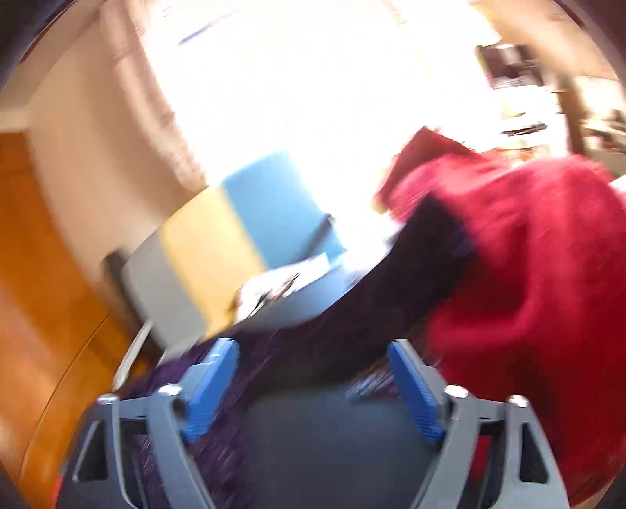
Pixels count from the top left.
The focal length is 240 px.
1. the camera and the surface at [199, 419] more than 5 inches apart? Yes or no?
No.
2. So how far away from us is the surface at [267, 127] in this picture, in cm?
Around 104.7 centimetres.
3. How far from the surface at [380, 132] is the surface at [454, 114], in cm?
Around 47.0 centimetres.
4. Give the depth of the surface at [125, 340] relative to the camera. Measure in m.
Around 1.325 metres.
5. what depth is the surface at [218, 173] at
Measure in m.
Around 1.093 metres.
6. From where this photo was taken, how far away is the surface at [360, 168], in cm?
Around 116.5 centimetres.
